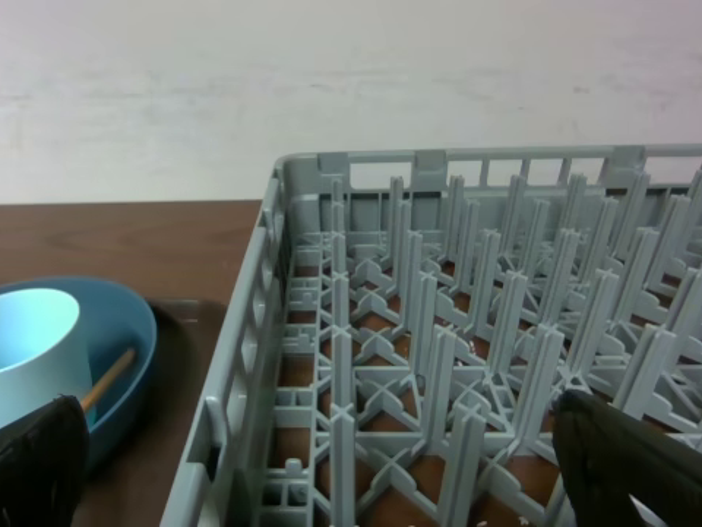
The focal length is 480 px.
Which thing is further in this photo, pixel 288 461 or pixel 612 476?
pixel 288 461

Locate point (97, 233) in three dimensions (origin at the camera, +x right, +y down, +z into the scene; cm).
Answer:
(-30.2, -3.6, 53.9)

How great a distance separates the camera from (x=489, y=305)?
371 mm

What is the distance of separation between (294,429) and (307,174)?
10.10 inches

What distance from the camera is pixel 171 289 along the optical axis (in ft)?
1.445

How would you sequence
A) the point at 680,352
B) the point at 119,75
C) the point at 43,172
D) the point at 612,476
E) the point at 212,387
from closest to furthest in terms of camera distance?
the point at 612,476 → the point at 212,387 → the point at 680,352 → the point at 119,75 → the point at 43,172

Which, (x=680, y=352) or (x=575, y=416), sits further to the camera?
(x=680, y=352)

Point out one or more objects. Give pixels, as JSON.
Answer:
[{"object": "rack", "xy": [489, 337]}]

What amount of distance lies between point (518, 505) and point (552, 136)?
0.457 m

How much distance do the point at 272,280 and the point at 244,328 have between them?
0.094m

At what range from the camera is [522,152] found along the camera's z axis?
473 mm

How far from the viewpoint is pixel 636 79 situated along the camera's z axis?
55.2cm

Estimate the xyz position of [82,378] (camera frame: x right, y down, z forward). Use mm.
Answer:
(-157, 67, 264)

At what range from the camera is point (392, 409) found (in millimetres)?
299

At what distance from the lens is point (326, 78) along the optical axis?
0.544 m

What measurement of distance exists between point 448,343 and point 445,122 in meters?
0.391

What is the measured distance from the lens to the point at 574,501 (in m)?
0.092

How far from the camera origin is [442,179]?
0.474 meters
